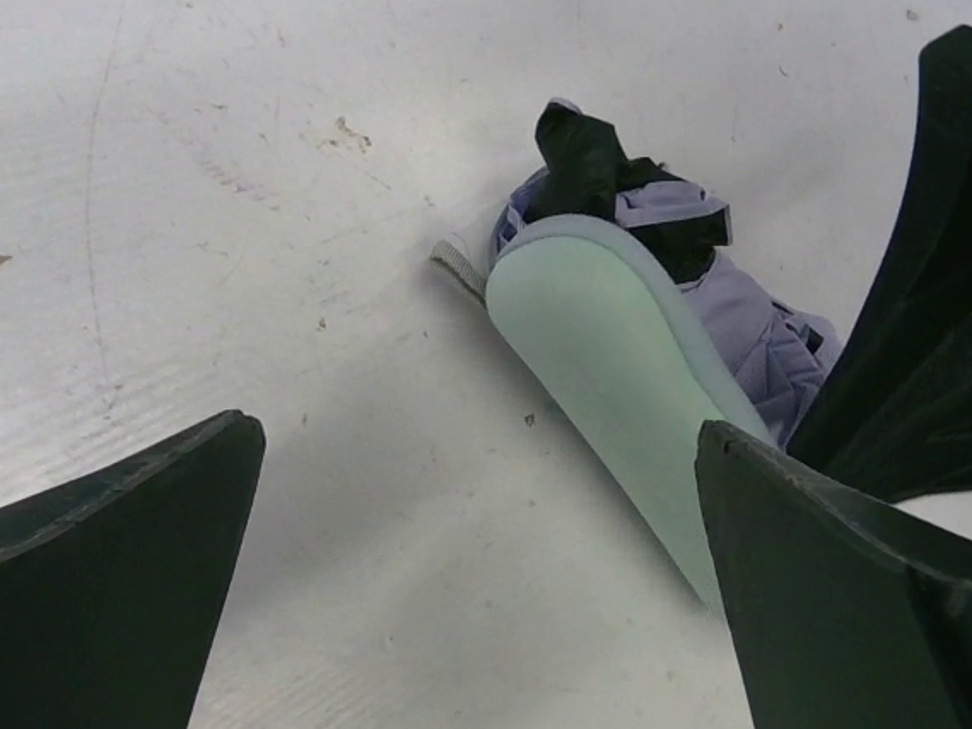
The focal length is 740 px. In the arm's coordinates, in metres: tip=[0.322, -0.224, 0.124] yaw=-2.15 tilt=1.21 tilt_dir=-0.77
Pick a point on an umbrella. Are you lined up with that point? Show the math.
Umbrella: pixel (764, 332)
Spot straight below the gripper: (330, 480)
Offset right in the image ≈ 0.128 m
Offset up in the image ≈ 0.051 m
Image right, in the arm's axes = (cos(yaw), sin(yaw)) = (cos(-2.15), sin(-2.15)) = (-0.547, -0.837)
Image up, in the arm's axes = (-sin(yaw), cos(yaw)) = (0.837, -0.547)
Move = offset right × image right + offset up × image up = 0.128 × (-0.547, -0.837) + 0.051 × (0.837, -0.547) = (-0.027, -0.135) m
Goal = tip + move = (0.322, -0.224) + (-0.027, -0.135) = (0.295, -0.359) m
Distance to move = √((-0.027)² + (-0.135)²) = 0.138 m
Lined up (within 0.02 m)? 0.138 ≥ 0.02, so no
